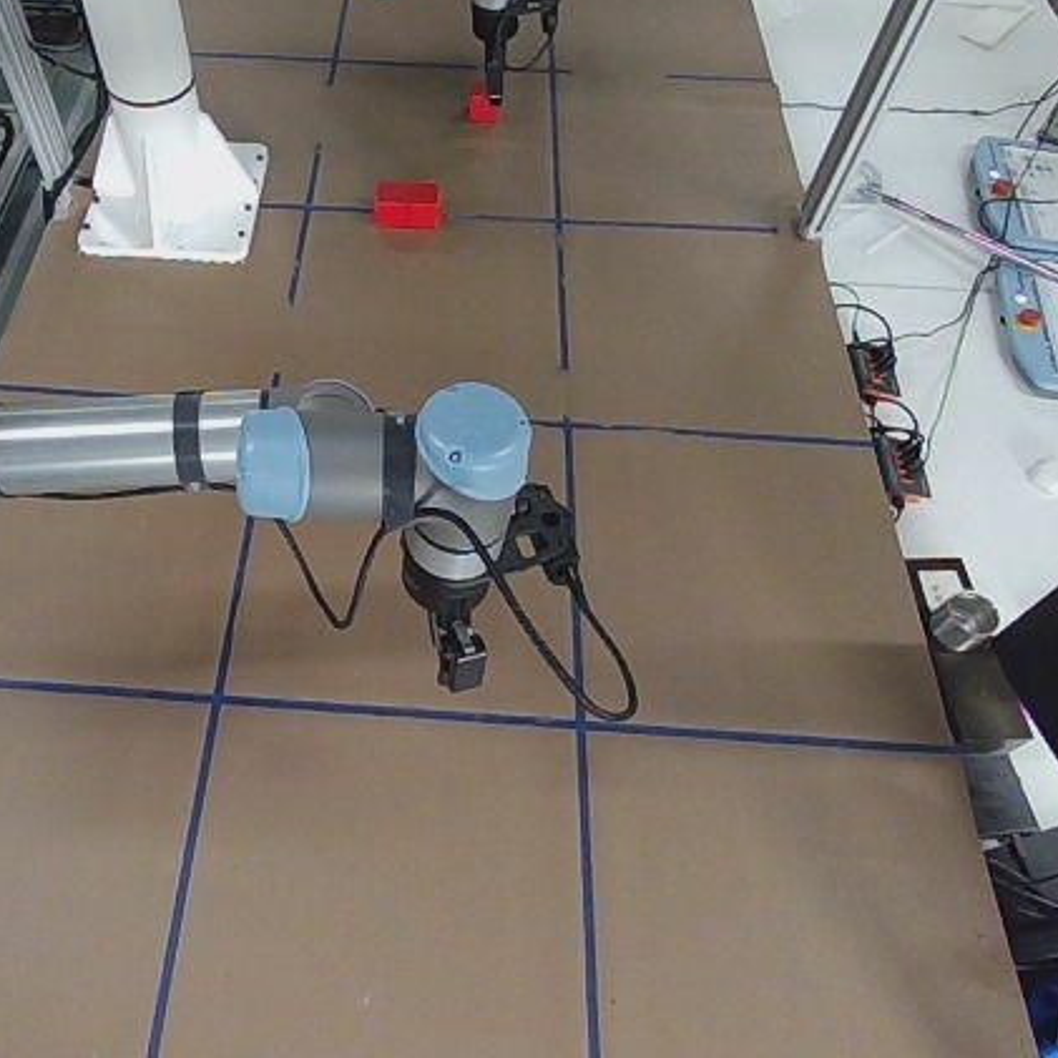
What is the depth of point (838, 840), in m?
0.939
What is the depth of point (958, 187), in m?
1.672
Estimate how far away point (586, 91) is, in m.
1.663
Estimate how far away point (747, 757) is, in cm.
98.4
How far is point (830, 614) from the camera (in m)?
1.083
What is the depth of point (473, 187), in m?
1.511
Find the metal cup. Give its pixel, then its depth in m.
(963, 619), 1.089 m
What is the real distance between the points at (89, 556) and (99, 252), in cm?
52.5
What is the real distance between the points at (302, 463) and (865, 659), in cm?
78.0
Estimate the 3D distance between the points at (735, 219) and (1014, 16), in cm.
108.6
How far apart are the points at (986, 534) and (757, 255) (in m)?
0.506
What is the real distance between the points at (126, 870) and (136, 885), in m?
0.018
